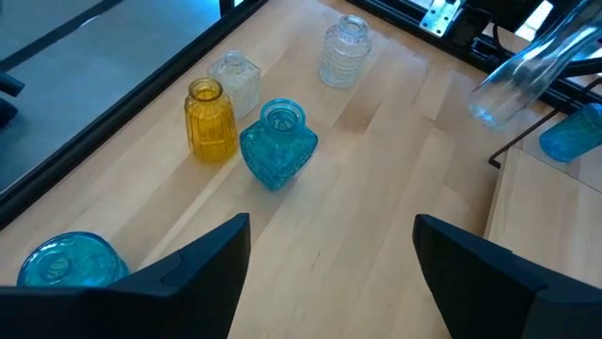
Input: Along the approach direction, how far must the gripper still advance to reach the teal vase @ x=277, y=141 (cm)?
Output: around 22.1 centimetres
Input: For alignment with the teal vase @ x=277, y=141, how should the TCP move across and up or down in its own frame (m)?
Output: left: 0.038 metres, down: 0.025 metres
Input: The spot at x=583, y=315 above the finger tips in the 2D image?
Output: no
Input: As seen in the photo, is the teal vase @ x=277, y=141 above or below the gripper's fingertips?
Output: above
